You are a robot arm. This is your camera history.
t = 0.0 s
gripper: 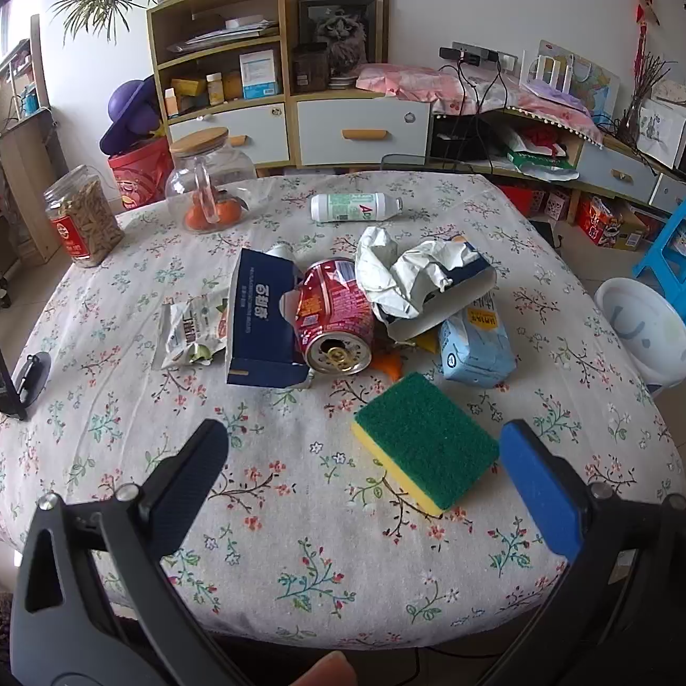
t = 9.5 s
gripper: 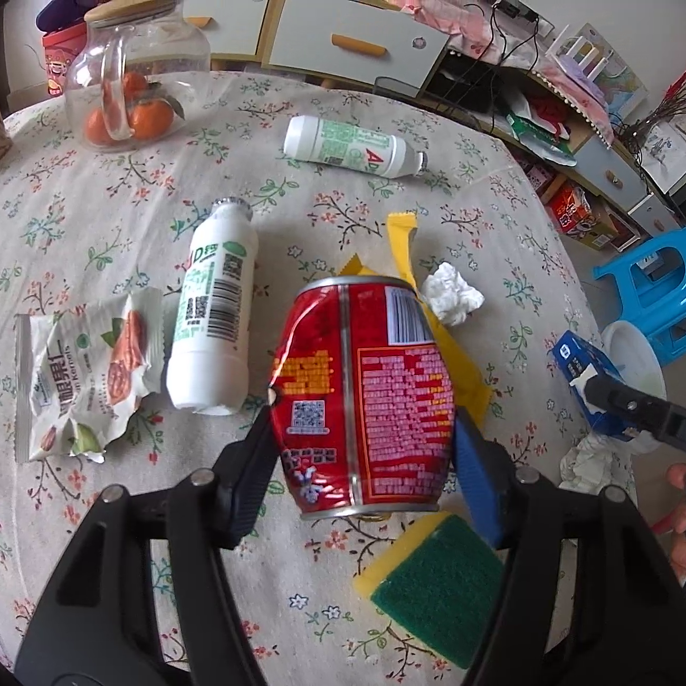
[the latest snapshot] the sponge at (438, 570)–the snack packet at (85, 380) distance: 19 centimetres
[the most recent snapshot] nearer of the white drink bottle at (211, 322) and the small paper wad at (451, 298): The white drink bottle
